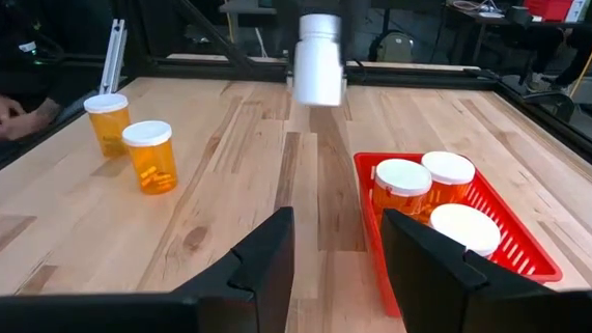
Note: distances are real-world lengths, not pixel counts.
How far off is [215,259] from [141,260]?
0.197 ft

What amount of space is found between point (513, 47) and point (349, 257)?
8.662ft

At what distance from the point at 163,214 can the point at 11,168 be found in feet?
0.690

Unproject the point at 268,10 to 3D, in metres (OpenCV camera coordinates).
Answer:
(-0.092, -0.512, 1.105)

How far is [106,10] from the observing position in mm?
675

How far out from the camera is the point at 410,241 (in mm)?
81

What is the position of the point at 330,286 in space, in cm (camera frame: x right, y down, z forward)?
(2.7, 9.4, 26.2)

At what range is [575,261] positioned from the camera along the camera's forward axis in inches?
11.12

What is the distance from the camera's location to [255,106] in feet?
1.871

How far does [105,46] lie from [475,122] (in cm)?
72.4

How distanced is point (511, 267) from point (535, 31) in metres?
2.606

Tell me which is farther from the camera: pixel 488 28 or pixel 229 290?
pixel 488 28

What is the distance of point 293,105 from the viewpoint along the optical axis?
0.579 meters

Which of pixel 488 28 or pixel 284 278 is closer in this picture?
pixel 284 278

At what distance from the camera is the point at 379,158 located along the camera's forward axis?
32.4cm

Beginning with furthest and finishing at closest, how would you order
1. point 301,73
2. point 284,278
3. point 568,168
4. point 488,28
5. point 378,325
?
point 488,28 → point 568,168 → point 301,73 → point 378,325 → point 284,278

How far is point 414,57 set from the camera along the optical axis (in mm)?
3178

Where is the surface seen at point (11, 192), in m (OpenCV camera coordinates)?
(-0.294, 0.027, 0.359)

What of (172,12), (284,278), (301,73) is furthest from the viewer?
(172,12)

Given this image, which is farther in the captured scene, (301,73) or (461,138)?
(461,138)

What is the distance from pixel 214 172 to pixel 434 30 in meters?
3.120

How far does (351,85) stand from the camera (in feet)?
2.200

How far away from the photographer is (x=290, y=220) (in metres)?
0.097
